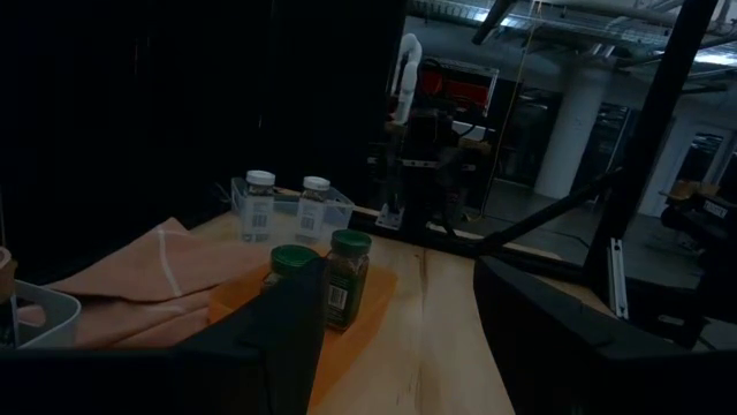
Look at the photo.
<question>What's the distance to the spot at pixel column 533, row 259 from the camera position, in m?</question>
<answer>0.78 meters</answer>
<question>What's the distance to the spot at pixel column 711, row 85 from the camera position, in m?</question>
<answer>3.87 meters</answer>
<question>What's the distance to the spot at pixel column 563, row 82 from the camera position, in m?</question>
<answer>4.45 meters</answer>
<question>What's the distance to the spot at pixel column 609, row 308 from the camera position, in m?</question>
<answer>0.64 meters</answer>
<question>What's the distance to the spot at pixel column 488, row 82 from the camera position, in m?</question>
<answer>4.50 meters</answer>
<question>What's the distance to the spot at pixel column 579, row 53 from the camera position, in m?</question>
<answer>4.38 meters</answer>
<question>does the spot at pixel column 629, row 51 exceed 2 meters in distance from the camera
Yes or no?</question>
<answer>Yes</answer>
